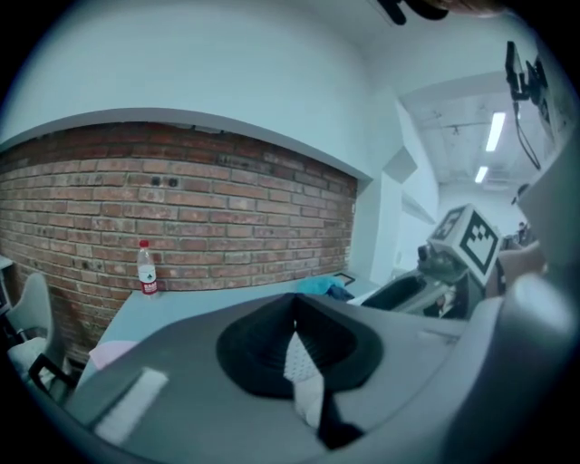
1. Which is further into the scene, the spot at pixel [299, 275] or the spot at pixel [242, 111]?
The spot at pixel [299, 275].
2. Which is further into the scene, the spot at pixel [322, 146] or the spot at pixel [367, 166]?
The spot at pixel [367, 166].
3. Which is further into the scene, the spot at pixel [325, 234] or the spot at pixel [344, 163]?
The spot at pixel [325, 234].
